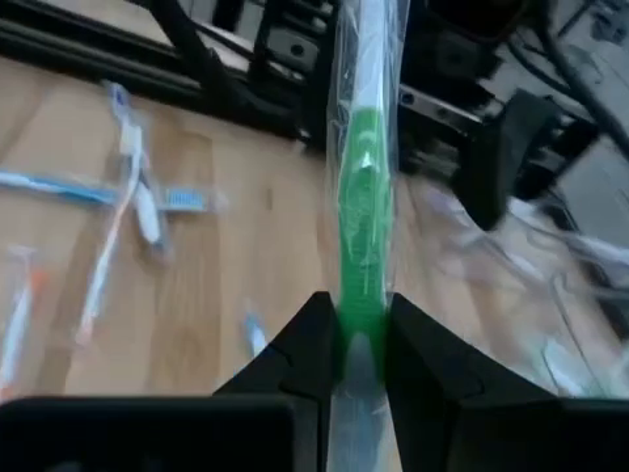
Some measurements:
Range to pixel (x=625, y=285) (centimetres)? Reply in plain English. Looks like 54.9 cm.
How much distance separates the camera from the green-and-white toothbrush located at (x=362, y=171) (centimetres)? Reply in plain English. Depth: 8.7 cm.
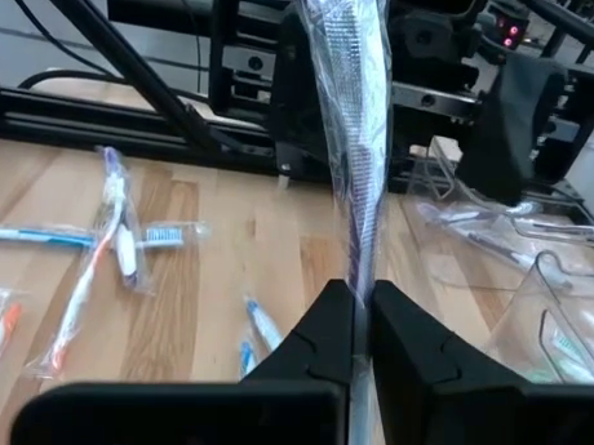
Range to the wrapped toothbrush located at (x=346, y=160) (centimetres)? Reply in plain English. Looks like 9.5 cm.
How much distance separates the camera from pixel (x=74, y=333) (centimetres)? Reply in plain English. Depth: 29.7 cm.
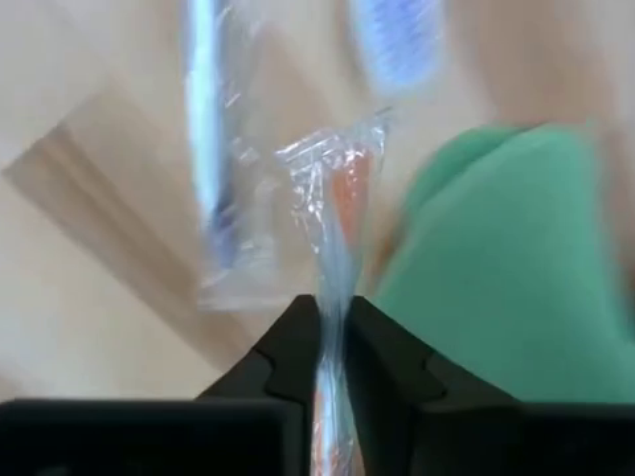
Range to pixel (x=595, y=41) (centimetres)? Reply in plain English. Looks like 14.8 cm.
How much distance separates the camera from pixel (x=99, y=355) (centimetres)? Reply in plain English. Depth: 14.8 cm.
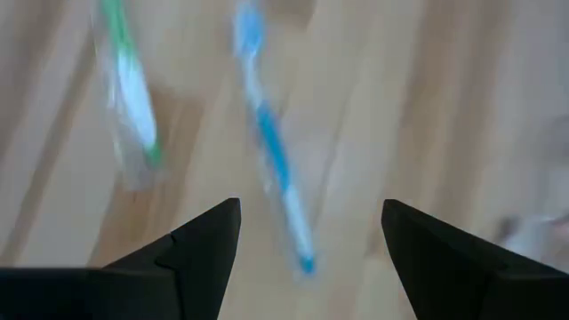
Range to the blue toothbrush located at (x=276, y=169) (centimetres)? Reply in plain English. Looks like 20.0 cm.
How much distance separates the camera from the green toothbrush located at (x=129, y=106) (centimetres)? Reply in plain English. Depth: 17.3 cm.
